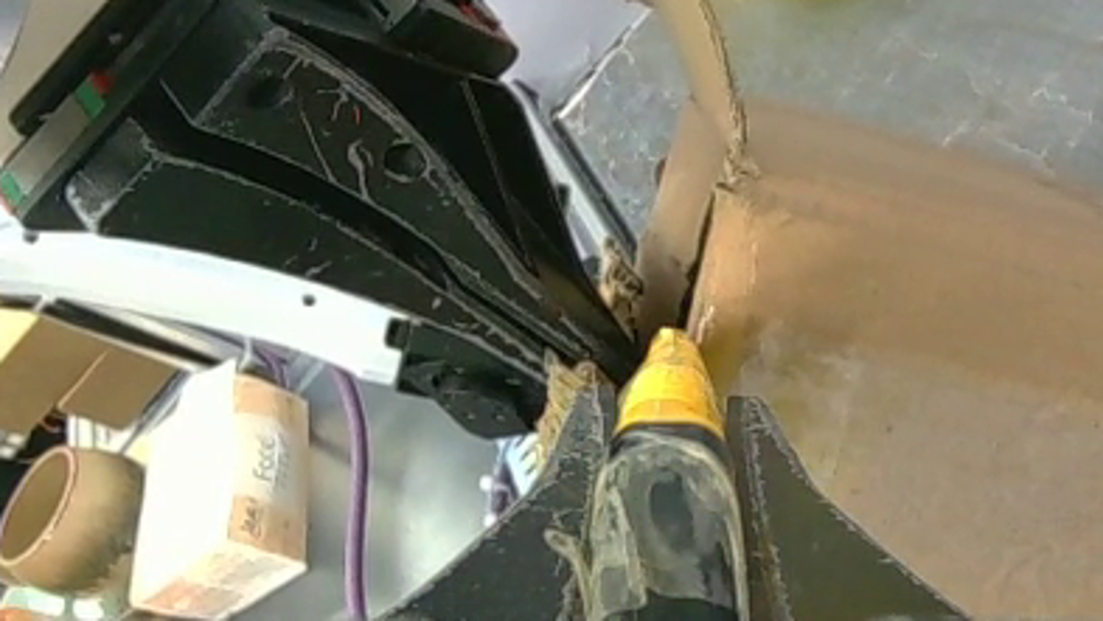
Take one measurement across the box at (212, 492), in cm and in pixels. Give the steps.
Physical size ≈ 11.0 cm
Endpoints: (147, 485), (306, 503)
Size in the image = sqrt((306 - 147)^2 + (503 - 485)^2) = 160 px
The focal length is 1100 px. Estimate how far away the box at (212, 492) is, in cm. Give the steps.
Depth = focal length * physical size / size in the image = 1100 * 11.0 / 160 = 75.6 cm
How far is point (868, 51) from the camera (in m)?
0.587
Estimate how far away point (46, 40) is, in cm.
17.9
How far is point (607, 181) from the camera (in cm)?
68.9
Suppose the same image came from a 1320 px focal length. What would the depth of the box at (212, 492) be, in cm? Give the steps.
Depth = focal length * physical size / size in the image = 1320 * 11.0 / 160 = 90.8 cm
